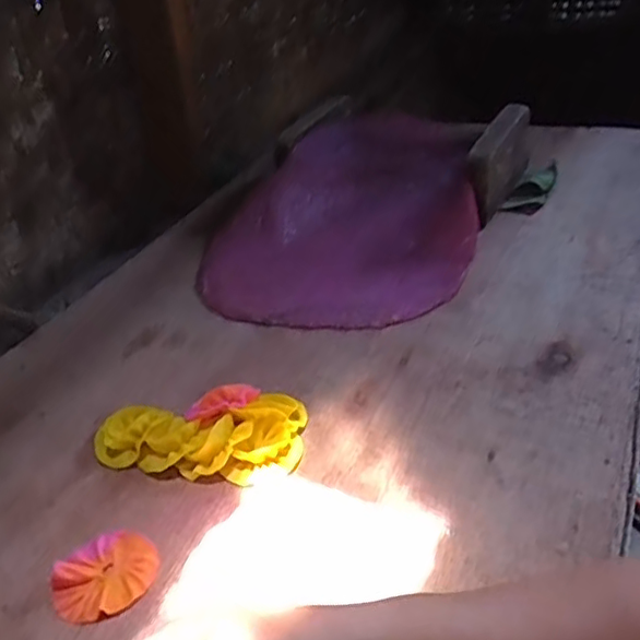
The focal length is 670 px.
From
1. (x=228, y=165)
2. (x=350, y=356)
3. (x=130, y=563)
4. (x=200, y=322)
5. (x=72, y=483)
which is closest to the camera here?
(x=130, y=563)

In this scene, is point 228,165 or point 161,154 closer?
point 161,154

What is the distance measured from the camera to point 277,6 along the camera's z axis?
1.466 m

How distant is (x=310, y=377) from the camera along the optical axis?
0.664 meters

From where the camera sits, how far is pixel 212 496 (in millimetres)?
540

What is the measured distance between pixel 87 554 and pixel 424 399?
30.7cm

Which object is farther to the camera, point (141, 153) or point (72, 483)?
point (141, 153)

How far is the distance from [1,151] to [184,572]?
0.668m

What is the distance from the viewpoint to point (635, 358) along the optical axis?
632 mm

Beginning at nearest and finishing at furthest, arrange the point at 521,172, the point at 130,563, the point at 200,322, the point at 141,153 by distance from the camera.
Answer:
the point at 130,563
the point at 200,322
the point at 521,172
the point at 141,153

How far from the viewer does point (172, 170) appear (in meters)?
1.147

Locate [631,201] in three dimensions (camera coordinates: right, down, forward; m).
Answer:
(0.396, -0.151, 0.855)

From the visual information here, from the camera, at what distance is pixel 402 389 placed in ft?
2.065

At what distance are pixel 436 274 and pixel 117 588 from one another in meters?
0.479

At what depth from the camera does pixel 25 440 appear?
62.3 cm

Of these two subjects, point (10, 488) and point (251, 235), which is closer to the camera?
point (10, 488)

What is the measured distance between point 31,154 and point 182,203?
0.290m

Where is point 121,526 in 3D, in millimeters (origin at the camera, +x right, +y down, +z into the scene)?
(-156, 162, 528)

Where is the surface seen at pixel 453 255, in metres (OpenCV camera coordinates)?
(0.156, -0.076, 0.785)

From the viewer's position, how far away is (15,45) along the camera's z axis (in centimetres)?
87.5

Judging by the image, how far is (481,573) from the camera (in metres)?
0.461

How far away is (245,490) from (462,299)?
1.099 feet

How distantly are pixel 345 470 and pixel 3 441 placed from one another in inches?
12.62
